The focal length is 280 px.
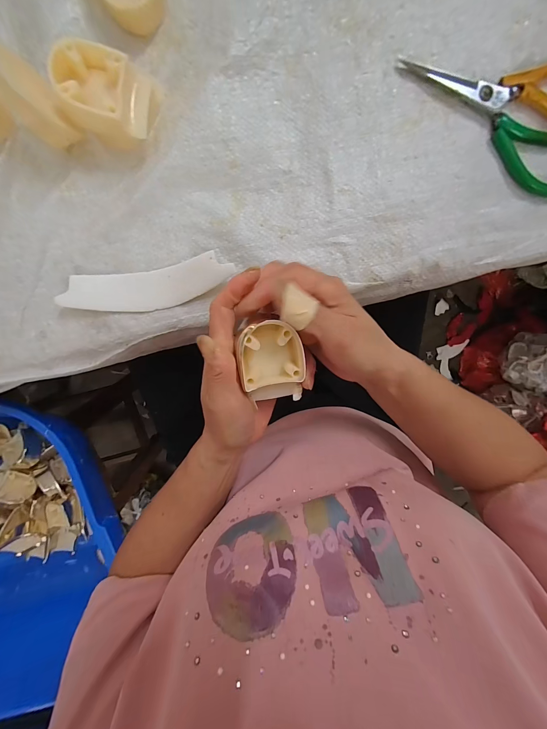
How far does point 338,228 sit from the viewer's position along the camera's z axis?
255 mm

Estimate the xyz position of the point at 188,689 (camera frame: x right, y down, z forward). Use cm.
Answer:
(-4.5, 17.3, 15.0)

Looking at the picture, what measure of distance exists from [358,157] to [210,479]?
0.308m

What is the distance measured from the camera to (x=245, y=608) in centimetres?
17.0

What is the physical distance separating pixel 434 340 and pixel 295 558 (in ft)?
3.341

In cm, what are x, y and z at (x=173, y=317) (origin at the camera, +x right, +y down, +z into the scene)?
(-9.5, -4.4, 26.6)

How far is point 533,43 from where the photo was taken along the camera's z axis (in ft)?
0.785

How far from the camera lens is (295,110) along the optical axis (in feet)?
0.792

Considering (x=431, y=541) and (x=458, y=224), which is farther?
(x=458, y=224)

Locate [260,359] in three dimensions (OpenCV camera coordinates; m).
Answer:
(-0.010, -0.004, 0.213)

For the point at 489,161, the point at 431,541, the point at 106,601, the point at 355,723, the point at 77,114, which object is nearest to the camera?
the point at 355,723

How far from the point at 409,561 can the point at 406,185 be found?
29.7 centimetres

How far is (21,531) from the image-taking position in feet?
1.464

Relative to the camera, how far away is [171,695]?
152 millimetres

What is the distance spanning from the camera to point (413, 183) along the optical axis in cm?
25.3

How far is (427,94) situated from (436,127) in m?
0.028

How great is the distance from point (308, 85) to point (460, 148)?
0.144 m

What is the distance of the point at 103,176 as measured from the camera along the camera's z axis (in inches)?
9.55

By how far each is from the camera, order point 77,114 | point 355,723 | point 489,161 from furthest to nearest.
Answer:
point 489,161 > point 77,114 > point 355,723

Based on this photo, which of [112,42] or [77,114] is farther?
[112,42]

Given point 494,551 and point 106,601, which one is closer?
point 494,551

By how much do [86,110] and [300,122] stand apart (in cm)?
16.6

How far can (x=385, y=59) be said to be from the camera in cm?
23.8
